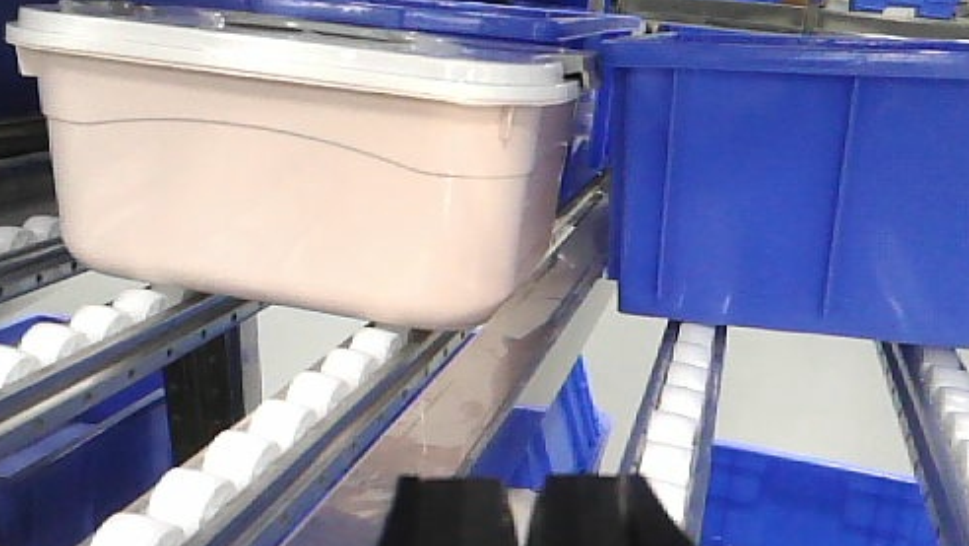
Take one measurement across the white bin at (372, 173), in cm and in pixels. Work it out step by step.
True size ≈ 28.9 cm
Edges: (48, 130), (557, 199)
Size in the image = sqrt((557 - 48)^2 + (199 - 130)^2) = 514 px
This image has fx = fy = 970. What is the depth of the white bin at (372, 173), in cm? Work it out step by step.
Depth = focal length * true size / size in the image = 970 * 28.9 / 514 = 54.5 cm
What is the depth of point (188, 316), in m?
0.580
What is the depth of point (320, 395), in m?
0.459
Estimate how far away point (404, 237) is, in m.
0.513
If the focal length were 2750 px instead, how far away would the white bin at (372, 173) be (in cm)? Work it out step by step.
Depth = focal length * true size / size in the image = 2750 * 28.9 / 514 = 154.6 cm
